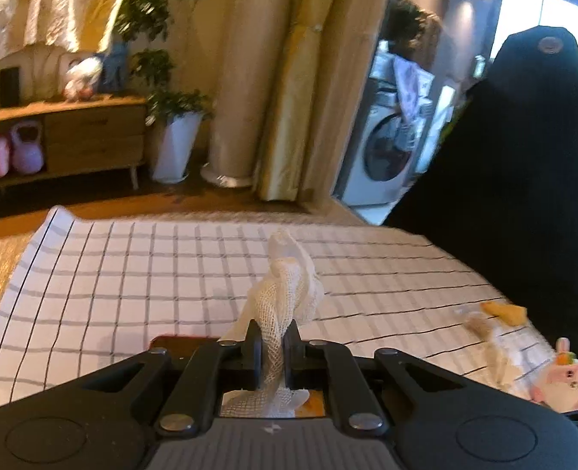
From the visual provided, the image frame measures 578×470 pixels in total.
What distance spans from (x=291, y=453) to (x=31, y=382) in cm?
34.5

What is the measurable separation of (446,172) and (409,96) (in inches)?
47.13

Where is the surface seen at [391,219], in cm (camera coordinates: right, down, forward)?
(29.5, -4.6, 89.4)

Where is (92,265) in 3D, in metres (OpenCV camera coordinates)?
(-0.282, 0.042, 0.400)

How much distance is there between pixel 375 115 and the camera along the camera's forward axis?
1.67m

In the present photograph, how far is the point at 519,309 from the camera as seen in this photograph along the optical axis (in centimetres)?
50.4

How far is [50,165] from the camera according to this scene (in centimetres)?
115.8

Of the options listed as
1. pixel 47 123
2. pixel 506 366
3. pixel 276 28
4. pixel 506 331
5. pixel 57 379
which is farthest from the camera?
pixel 276 28

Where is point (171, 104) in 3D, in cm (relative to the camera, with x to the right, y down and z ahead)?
(-55.5, -63.3, 138.4)

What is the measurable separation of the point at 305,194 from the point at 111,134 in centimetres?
104.6

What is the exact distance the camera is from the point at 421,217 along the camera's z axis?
0.82 meters

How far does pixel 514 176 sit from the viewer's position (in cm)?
63.6

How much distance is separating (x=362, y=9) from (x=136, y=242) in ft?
4.75

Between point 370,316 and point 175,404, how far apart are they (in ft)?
1.41

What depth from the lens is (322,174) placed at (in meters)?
1.68

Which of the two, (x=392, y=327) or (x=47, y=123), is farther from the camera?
(x=47, y=123)

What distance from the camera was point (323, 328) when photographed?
41.5cm

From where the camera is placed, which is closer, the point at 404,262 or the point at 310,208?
the point at 404,262

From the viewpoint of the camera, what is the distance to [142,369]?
74 millimetres

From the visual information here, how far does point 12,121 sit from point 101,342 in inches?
54.00

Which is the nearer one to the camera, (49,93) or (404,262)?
(404,262)

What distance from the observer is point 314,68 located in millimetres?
1402

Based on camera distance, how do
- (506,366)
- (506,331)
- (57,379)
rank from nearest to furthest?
1. (57,379)
2. (506,366)
3. (506,331)
